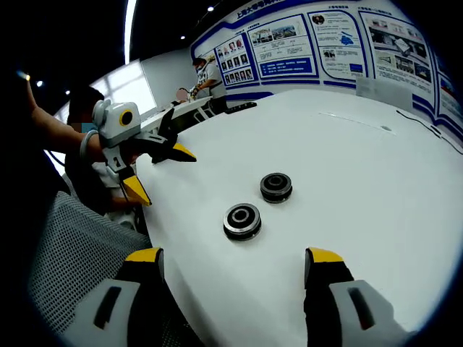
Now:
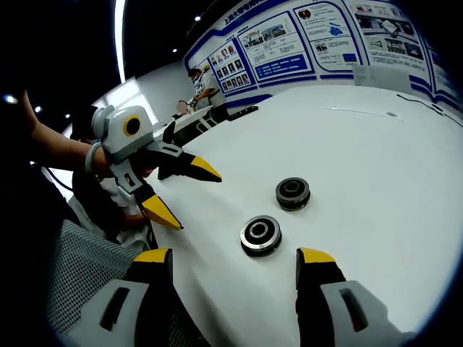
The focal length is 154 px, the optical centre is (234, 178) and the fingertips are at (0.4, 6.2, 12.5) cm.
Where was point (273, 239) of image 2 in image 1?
[253, 225]
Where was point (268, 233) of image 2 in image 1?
[248, 219]
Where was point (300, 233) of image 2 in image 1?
[280, 223]
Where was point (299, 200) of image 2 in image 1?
[280, 193]
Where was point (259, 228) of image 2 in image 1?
[241, 214]
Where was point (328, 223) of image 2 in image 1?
[306, 217]
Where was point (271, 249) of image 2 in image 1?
[250, 234]
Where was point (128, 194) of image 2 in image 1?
[115, 174]
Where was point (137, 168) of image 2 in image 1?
[124, 154]
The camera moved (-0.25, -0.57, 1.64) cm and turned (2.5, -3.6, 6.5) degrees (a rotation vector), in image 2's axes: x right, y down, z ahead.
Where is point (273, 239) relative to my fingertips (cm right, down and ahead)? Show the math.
Same point in image 1: (253, 225)
Lens distortion: small
Corrected for the turn = (253, 225) rotated by (-2.5, 3.6, -6.5) degrees = (269, 230)
Parallax in y = 230 - 239 = -9 px, too small to triangulate
Depth ≈ 13.3 cm
Right of the camera ≈ 3.7 cm
Down from the camera ≈ 5.7 cm
From the fingertips = (right, down, depth) - fingertips = (3.7, 5.7, 13.3) - (0.4, 6.2, 12.5) = (3.3, -0.5, 0.8) cm
Would closing now pinch that exact spot? maybe
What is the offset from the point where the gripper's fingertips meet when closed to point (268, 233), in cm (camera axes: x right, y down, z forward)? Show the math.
Same point in image 1: (248, 219)
Lens distortion: too large to triangulate
Depth ≈ 14.0 cm
Right of the camera ≈ 3.3 cm
Down from the camera ≈ 5.3 cm
From the fingertips = (right, down, depth) - fingertips = (3.3, 5.3, 14.0) - (0.4, 6.2, 12.5) = (2.9, -0.9, 1.5) cm
Would closing now pinch that exact spot? maybe
